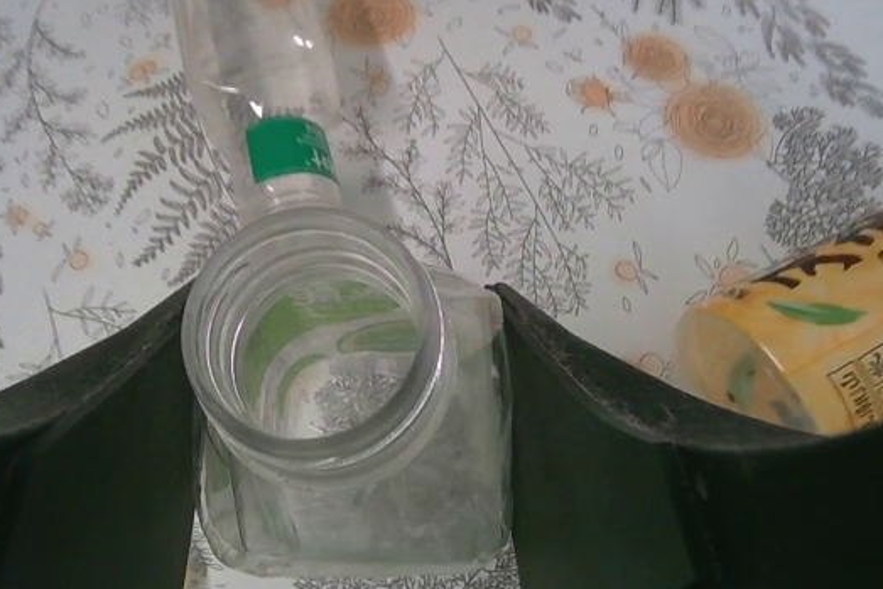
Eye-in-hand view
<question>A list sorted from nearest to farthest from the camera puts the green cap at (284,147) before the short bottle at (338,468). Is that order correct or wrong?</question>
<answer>wrong</answer>
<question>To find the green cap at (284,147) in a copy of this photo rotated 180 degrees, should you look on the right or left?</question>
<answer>right</answer>
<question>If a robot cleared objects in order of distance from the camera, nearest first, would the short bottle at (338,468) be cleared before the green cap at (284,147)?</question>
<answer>yes</answer>
